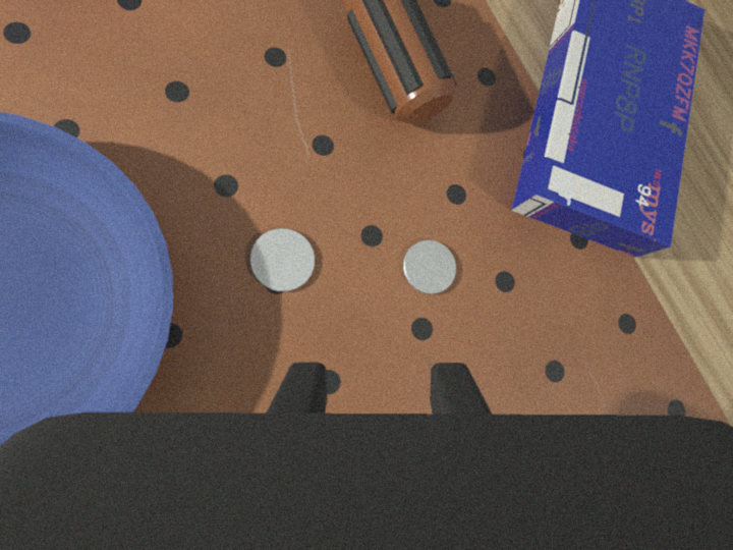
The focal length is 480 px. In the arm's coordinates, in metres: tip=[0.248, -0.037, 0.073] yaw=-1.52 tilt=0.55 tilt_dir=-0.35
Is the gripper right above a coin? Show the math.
Coin: at (282, 260)
Where the gripper would land: (332, 377)
Offset right in the image ~ -0.020 m
Offset up in the image ~ 0.042 m
Image right, in the arm's axes = (cos(yaw), sin(yaw)) = (cos(-1.52), sin(-1.52)) = (0.051, -0.999)
Image up, in the arm's axes = (-sin(yaw), cos(yaw)) = (0.999, 0.051)
Move = offset right * image right + offset up * image up = -0.020 * (0.051, -0.999) + 0.042 * (0.999, 0.051) = (0.041, 0.022) m
Goal = tip + move = (0.248, -0.037) + (0.041, 0.022) = (0.289, -0.015) m
Length of the move = sqrt(0.041**2 + 0.022**2) = 0.047 m
Lined up (within 0.02 m)? 0.047 >= 0.02, so no
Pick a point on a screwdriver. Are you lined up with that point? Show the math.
Screwdriver: at (402, 57)
Where the gripper would land: (332, 377)
Offset right in the image ~ 0.020 m
Offset up in the image ~ 0.114 m
Image right, in the arm's axes = (cos(yaw), sin(yaw)) = (cos(-1.52), sin(-1.52)) = (0.051, -0.999)
Image up, in the arm's axes = (-sin(yaw), cos(yaw)) = (0.999, 0.051)
Move = offset right * image right + offset up * image up = 0.020 * (0.051, -0.999) + 0.114 * (0.999, 0.051) = (0.115, -0.014) m
Goal = tip + move = (0.248, -0.037) + (0.115, -0.014) = (0.363, -0.051) m
Length of the move = sqrt(0.115**2 + (-0.014)**2) = 0.116 m
Lined up (within 0.02 m)? 0.116 >= 0.02, so no
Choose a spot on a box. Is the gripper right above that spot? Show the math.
Box: at (613, 121)
Where the gripper would land: (332, 377)
Offset right in the image ~ 0.110 m
Offset up in the image ~ 0.102 m
Image right, in the arm's axes = (cos(yaw), sin(yaw)) = (cos(-1.52), sin(-1.52)) = (0.051, -0.999)
Image up, in the arm's axes = (-sin(yaw), cos(yaw)) = (0.999, 0.051)
Move = offset right * image right + offset up * image up = 0.110 * (0.051, -0.999) + 0.102 * (0.999, 0.051) = (0.108, -0.105) m
Goal = tip + move = (0.248, -0.037) + (0.108, -0.105) = (0.356, -0.142) m
Length of the move = sqrt(0.108**2 + (-0.105)**2) = 0.151 m
Lined up (within 0.02 m)? 0.151 >= 0.02, so no
